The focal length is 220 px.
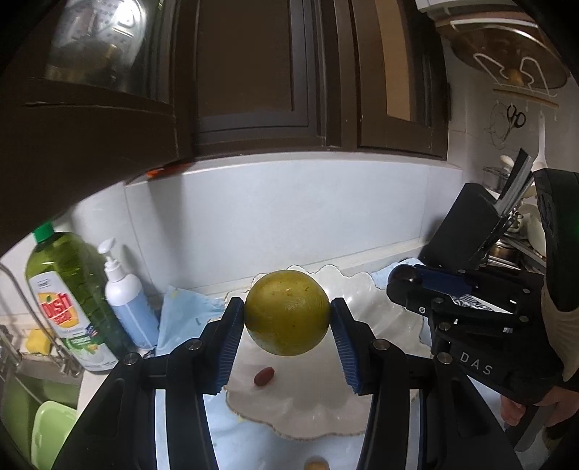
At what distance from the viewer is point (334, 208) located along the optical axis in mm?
373

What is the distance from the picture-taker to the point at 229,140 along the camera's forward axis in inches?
15.48

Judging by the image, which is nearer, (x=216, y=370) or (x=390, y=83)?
(x=216, y=370)

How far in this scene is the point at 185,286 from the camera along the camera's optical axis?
1.115ft

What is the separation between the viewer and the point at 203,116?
362mm

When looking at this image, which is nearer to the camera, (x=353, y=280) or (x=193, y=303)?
(x=193, y=303)

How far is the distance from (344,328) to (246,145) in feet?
1.27

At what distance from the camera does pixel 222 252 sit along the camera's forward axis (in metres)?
0.34

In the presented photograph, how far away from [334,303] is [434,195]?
0.51 m

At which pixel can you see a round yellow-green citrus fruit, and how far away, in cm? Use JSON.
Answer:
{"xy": [288, 313], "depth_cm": 9.9}

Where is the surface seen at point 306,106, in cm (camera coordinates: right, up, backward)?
(4.3, 30.1, -41.3)

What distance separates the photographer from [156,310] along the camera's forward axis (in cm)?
31.8

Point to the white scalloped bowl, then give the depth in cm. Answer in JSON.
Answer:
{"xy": [318, 409], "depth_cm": 21.0}

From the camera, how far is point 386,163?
36.7 cm

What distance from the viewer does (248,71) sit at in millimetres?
348

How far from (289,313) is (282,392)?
20.4 cm

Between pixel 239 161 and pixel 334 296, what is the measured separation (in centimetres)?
26.4

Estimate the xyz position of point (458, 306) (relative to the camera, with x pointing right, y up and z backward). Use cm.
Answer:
(9.9, -3.5, -9.7)

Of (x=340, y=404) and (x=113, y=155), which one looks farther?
(x=340, y=404)
